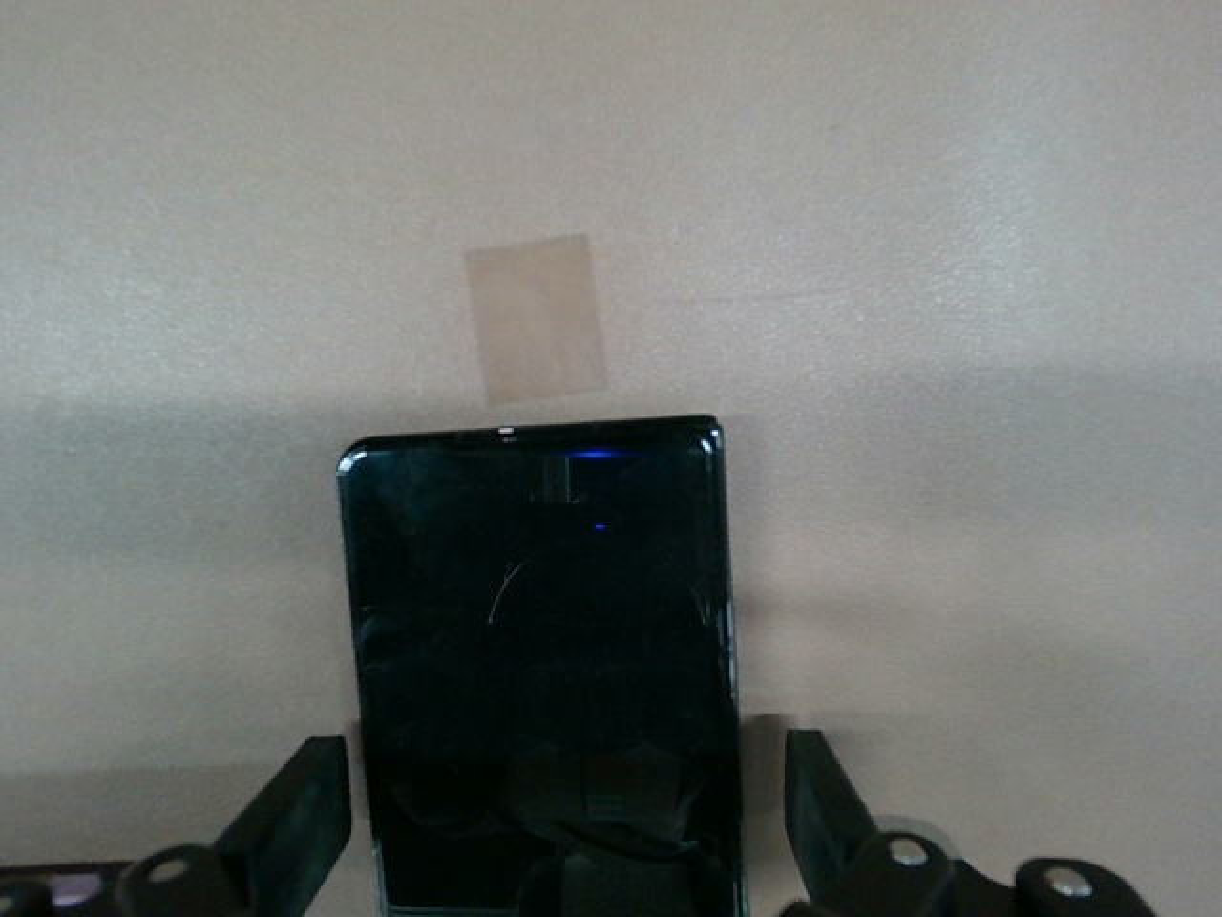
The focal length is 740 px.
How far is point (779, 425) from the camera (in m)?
0.144
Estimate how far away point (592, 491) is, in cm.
13.3
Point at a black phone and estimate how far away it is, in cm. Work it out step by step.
Position in the image: (541, 568)
Edge pixels: (360, 686), (733, 665)
Apparent size = √((733 - 360)² + (686 - 665)²) = 374 px
Actual size ≈ 6.9 cm
Depth = focal length · actual size / apparent size = 740 · 6.9 / 374 = 13.7 cm
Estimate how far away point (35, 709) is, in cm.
14.8
